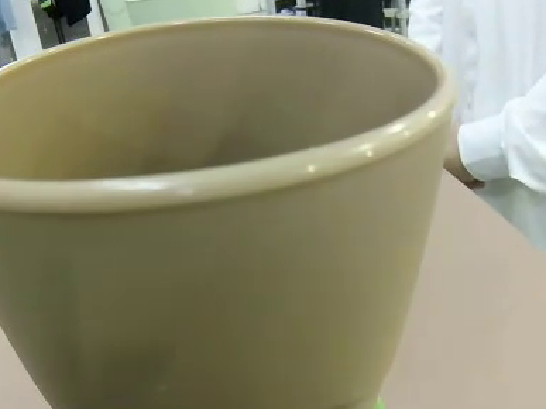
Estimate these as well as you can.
how far is it the spot at column 495, row 102 to the spot at column 501, row 298
(Unit: cm) Say it as you would aloud. -> Thirty-eight centimetres.
How much extra depth does the spot at column 304, row 9 have over the spot at column 536, row 288 in cm? Say it as you would aloud. -> Two hundred sixty-seven centimetres.
Depth to the spot at column 491, row 302, please. (Unit: cm) Say it as you would aloud. -> Twenty-seven centimetres.
Which one is more in the foreground, the spot at column 501, row 298 or the spot at column 495, row 102? -> The spot at column 501, row 298.
is the spot at column 247, row 145 further away than 7 centimetres from cam -> Yes.
